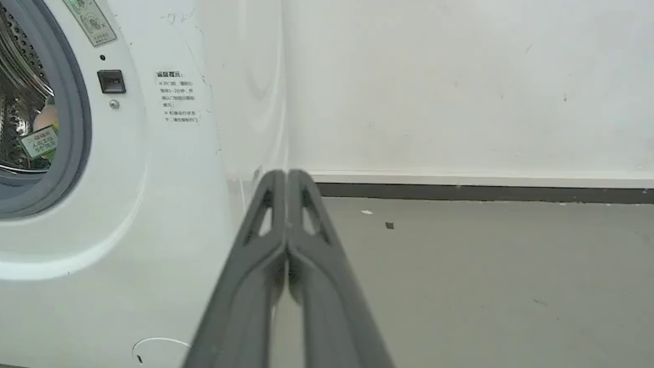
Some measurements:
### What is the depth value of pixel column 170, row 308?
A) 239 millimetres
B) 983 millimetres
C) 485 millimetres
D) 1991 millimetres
C

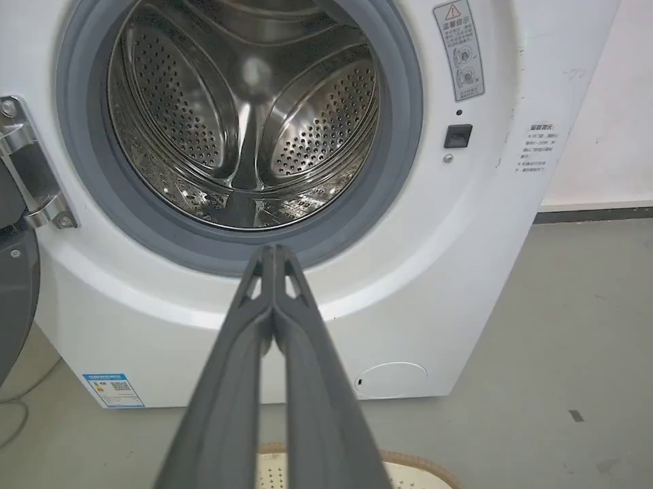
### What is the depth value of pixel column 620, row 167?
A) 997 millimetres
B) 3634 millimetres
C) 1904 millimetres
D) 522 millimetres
A

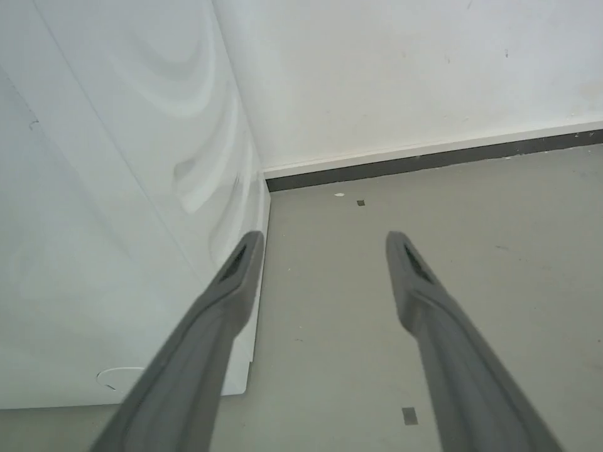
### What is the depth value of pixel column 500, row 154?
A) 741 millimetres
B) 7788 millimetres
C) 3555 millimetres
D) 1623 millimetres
A

